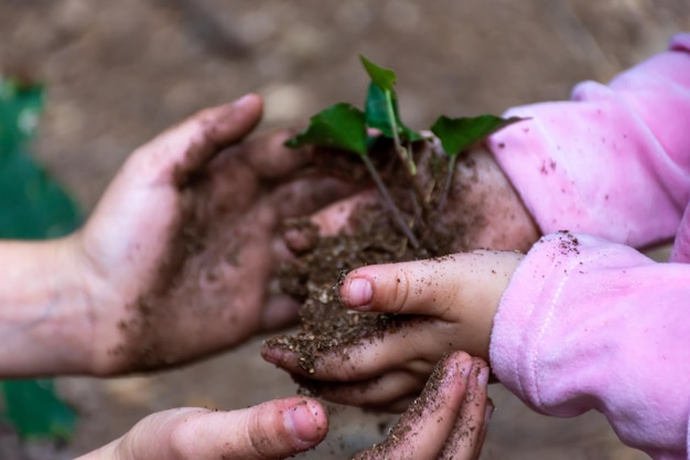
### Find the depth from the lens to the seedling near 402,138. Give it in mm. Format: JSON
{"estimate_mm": 425}

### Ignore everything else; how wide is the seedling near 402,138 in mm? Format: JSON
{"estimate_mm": 75}

